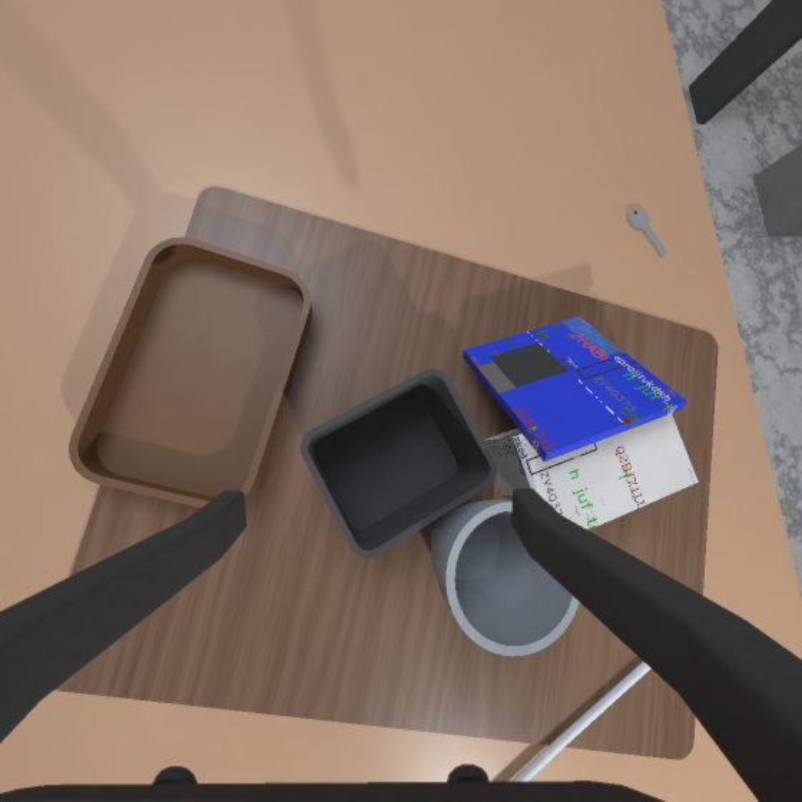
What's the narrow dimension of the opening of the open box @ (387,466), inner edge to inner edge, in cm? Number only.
6.9
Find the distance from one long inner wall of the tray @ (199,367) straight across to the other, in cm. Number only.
9.6
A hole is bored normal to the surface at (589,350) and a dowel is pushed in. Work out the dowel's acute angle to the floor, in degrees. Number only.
52
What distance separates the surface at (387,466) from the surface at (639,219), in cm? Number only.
31.3
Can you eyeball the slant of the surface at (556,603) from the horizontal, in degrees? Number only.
87
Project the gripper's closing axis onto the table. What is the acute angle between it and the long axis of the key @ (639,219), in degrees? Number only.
55
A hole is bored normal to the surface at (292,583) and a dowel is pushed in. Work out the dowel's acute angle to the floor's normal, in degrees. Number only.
0
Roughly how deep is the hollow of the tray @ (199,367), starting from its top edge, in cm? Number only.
1.9
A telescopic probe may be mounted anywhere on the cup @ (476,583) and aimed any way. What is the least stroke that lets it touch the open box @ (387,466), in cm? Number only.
0.5
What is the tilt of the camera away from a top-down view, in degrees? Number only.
13
